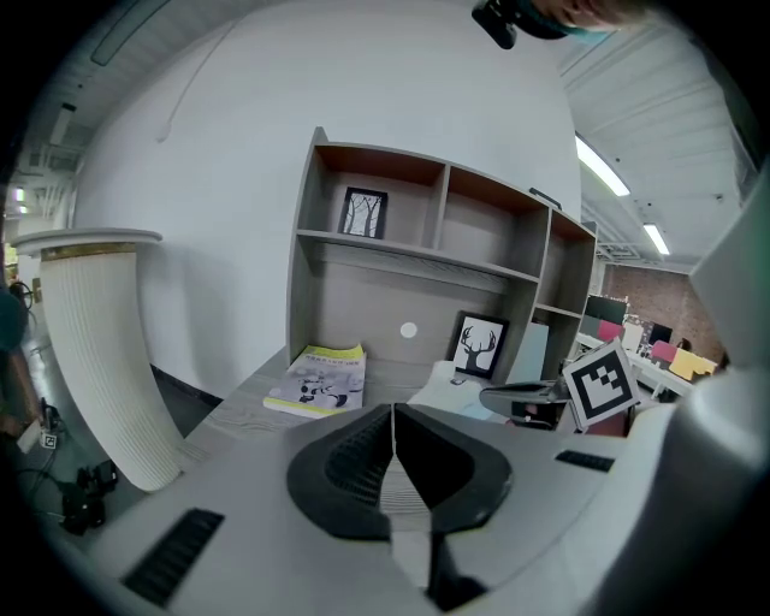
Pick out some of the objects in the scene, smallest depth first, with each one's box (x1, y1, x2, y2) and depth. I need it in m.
yellow and white book: [263, 344, 366, 419], 0.378 m
black framed tree picture: [338, 188, 387, 239], 0.448 m
gray wooden shelf unit: [286, 129, 596, 383], 0.494 m
black framed deer picture: [448, 312, 509, 378], 0.534 m

